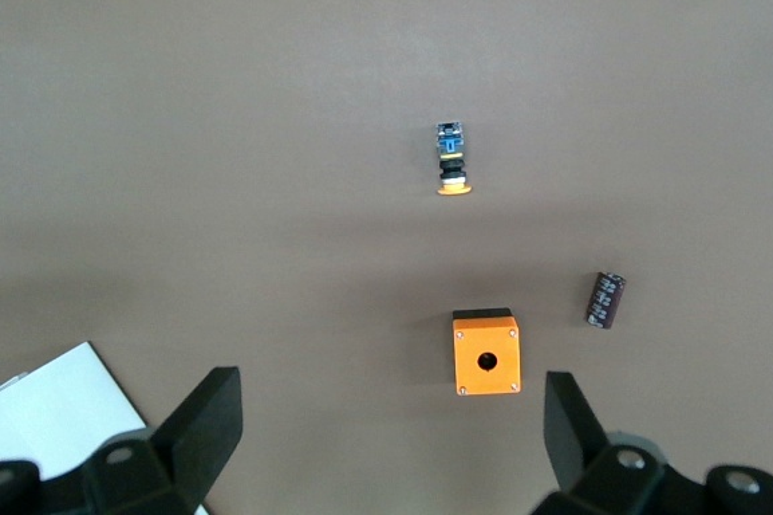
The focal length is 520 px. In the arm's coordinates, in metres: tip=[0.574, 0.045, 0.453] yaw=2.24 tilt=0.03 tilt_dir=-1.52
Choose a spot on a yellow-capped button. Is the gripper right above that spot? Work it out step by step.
Yellow-capped button: at (453, 160)
Where the gripper would land: (429, 207)
Gap right in the picture ~ 0.029 m
Gap up in the picture ~ 0.057 m
Picture right, in the arm's axes = (cos(yaw), sin(yaw)) = (cos(2.24), sin(2.24)) = (-0.620, 0.784)
Picture up, in the arm's axes = (-sin(yaw), cos(yaw)) = (-0.784, -0.620)
Move = gap right * picture right + gap up * picture up = 0.029 * (-0.620, 0.784) + 0.057 * (-0.784, -0.620) = (-0.063, -0.013) m
Target = tip + move = (0.574, 0.045) + (-0.063, -0.013) = (0.511, 0.032) m
Length of the move = sqrt((-0.063)**2 + (-0.013)**2) = 0.064 m
Lined up (within 0.02 m)? 0.064 >= 0.02, so no
